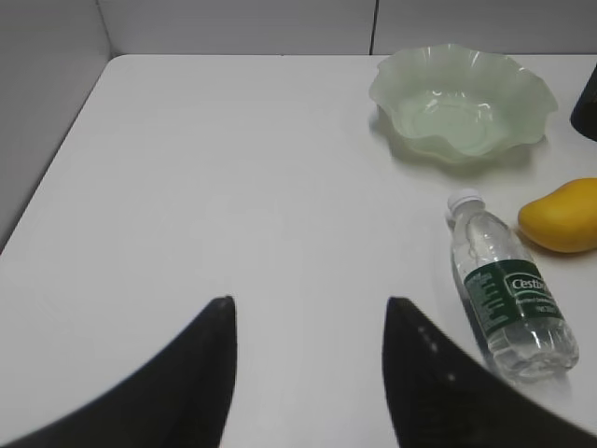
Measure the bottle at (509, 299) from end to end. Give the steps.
Actual size ≈ 17.4 cm
Opposite edges: (456, 193), (547, 375)
Apparent size = √((547 - 456)² + (375 - 193)²) = 203 px
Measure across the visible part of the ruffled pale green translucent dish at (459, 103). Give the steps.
Actual size ≈ 19.6 cm
Opposite edges: (371, 85), (544, 123)
Apparent size = √((544 - 371)² + (123 - 85)²) = 177 px
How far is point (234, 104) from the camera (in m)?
0.610
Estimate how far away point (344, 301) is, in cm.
40.1
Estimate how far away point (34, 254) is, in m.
0.435
